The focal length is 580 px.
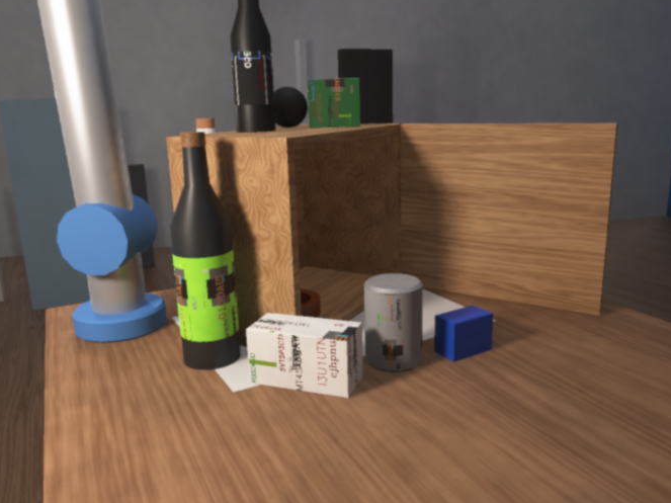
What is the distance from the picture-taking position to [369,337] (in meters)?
0.740

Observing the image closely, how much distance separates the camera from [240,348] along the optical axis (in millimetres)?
822

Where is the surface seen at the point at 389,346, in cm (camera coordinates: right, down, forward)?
(6.6, 11.8, 72.5)

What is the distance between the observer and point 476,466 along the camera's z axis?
0.547m

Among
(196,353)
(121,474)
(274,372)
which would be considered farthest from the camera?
(196,353)

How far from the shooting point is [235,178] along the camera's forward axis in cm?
76.6

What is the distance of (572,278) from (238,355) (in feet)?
1.708

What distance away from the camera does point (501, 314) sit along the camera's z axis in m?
0.923

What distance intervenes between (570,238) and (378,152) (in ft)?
1.150

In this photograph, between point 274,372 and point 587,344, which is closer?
point 274,372

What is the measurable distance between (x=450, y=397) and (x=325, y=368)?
14.8cm

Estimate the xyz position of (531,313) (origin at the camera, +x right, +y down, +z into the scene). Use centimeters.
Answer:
(31.0, 9.7, 92.3)

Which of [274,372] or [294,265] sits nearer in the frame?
[274,372]

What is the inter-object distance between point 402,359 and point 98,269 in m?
0.450

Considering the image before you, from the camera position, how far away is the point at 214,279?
0.733 m

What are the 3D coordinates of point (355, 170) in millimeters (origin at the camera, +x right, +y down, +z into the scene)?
(37, -147, 1059)

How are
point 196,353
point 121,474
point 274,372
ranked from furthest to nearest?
point 196,353, point 274,372, point 121,474

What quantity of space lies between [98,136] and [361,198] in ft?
1.506

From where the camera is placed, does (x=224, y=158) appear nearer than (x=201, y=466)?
No

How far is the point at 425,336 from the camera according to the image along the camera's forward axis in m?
0.844

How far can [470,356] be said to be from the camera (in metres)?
0.775

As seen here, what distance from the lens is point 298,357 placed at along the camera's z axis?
0.686 metres

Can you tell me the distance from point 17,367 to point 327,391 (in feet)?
6.588
